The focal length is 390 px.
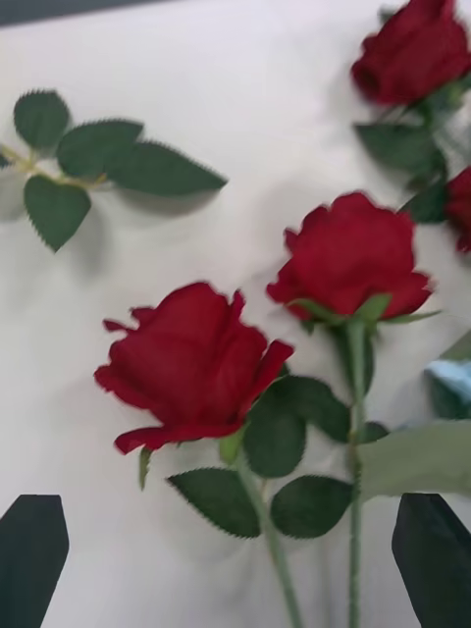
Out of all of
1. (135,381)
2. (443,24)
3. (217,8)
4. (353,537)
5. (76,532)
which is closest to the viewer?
(135,381)

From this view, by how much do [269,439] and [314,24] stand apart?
1.071ft

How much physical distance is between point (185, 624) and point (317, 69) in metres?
0.381

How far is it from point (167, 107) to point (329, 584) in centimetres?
31.4

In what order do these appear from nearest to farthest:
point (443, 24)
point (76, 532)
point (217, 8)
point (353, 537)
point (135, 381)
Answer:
point (135, 381) < point (76, 532) < point (353, 537) < point (443, 24) < point (217, 8)

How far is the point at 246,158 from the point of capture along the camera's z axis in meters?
0.265

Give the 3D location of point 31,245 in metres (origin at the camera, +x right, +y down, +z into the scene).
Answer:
(-0.112, -0.038, 0.213)

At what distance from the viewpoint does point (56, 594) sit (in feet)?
0.599

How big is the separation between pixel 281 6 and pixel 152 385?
0.321m

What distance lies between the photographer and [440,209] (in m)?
0.297

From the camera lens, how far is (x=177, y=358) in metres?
0.154

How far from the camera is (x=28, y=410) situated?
196mm

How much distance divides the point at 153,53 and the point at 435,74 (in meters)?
0.198

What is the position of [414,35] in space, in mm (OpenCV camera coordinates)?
(121, -187, 255)

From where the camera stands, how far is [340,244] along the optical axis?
0.195 metres

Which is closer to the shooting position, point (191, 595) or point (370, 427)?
point (191, 595)

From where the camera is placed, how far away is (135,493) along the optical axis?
0.202 meters

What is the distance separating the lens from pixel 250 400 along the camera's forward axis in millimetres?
163

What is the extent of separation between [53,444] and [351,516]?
17.3 centimetres

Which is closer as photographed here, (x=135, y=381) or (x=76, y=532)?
(x=135, y=381)

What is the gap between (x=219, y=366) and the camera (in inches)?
6.20

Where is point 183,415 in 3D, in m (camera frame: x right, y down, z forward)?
(-0.020, 0.041, 0.155)
